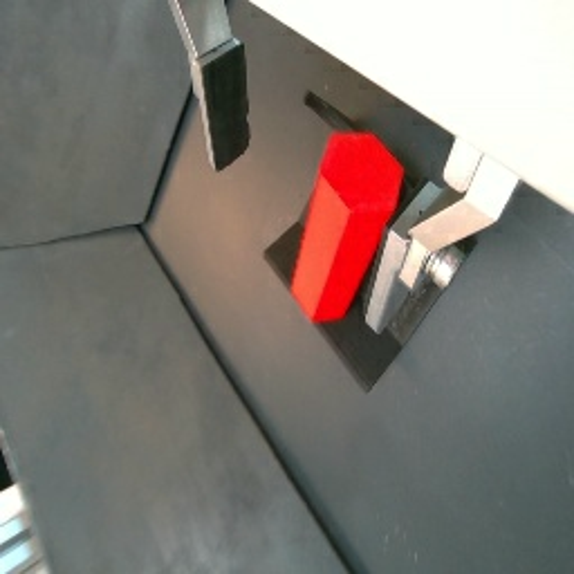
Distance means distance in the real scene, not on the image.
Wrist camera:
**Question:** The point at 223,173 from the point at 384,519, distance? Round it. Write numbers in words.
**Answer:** twenty-nine centimetres

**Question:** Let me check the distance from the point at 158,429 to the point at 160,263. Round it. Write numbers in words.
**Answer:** fifteen centimetres

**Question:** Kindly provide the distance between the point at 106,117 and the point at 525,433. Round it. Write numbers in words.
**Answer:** forty-four centimetres

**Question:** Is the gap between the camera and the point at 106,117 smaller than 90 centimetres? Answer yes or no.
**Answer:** yes

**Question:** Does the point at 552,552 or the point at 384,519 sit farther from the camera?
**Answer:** the point at 384,519

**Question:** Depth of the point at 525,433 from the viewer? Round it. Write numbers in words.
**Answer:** twenty-three centimetres

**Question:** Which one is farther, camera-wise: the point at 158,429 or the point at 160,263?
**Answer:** the point at 160,263

